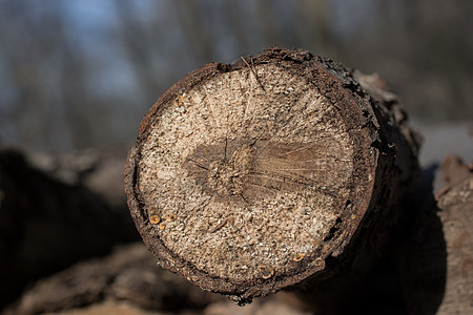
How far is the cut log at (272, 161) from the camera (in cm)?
103.7
